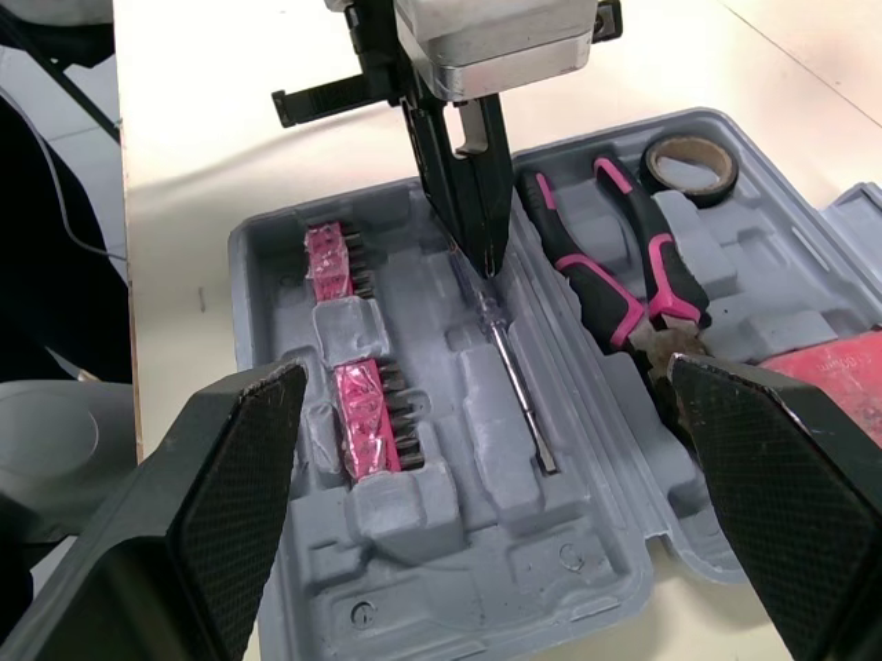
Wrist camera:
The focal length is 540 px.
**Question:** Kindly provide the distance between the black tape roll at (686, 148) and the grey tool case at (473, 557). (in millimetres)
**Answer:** 218mm

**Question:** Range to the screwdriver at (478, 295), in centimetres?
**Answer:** 22.8cm

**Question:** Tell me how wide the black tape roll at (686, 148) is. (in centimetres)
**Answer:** 4.3cm

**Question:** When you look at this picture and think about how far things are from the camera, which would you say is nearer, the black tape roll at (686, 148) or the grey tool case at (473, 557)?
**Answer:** the grey tool case

